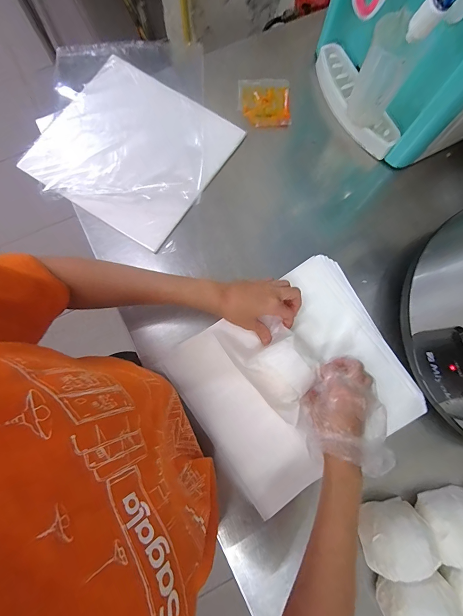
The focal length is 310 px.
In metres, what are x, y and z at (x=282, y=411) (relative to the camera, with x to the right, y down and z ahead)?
(0.067, 0.135, 0.403)

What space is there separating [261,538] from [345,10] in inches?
30.47

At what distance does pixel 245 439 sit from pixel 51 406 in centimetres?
29.4

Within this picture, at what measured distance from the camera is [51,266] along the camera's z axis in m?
0.335

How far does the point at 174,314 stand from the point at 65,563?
1.044 ft

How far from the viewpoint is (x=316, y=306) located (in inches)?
18.25

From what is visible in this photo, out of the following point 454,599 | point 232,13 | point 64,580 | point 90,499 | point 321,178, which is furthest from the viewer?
point 232,13

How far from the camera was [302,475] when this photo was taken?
409mm

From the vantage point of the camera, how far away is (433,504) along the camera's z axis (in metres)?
0.392

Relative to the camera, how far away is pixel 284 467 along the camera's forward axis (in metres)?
0.415

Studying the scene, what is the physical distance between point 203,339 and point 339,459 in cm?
22.5

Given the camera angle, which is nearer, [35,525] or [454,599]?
[35,525]

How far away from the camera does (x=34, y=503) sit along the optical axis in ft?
0.551

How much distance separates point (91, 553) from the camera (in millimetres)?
175

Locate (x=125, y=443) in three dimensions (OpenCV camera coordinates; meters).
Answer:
(-0.080, 0.103, 0.236)

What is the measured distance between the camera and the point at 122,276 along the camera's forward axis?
1.172 ft

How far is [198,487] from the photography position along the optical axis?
0.318m

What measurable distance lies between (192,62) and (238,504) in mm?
696

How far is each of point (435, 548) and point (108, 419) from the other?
0.409 m

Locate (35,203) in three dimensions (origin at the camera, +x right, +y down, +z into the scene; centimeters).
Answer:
(-105.0, -56.2, 164.3)

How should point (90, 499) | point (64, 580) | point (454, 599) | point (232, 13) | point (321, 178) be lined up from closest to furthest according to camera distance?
point (64, 580) < point (90, 499) < point (454, 599) < point (321, 178) < point (232, 13)

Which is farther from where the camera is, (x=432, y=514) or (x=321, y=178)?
(x=321, y=178)

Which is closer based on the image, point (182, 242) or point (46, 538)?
point (46, 538)
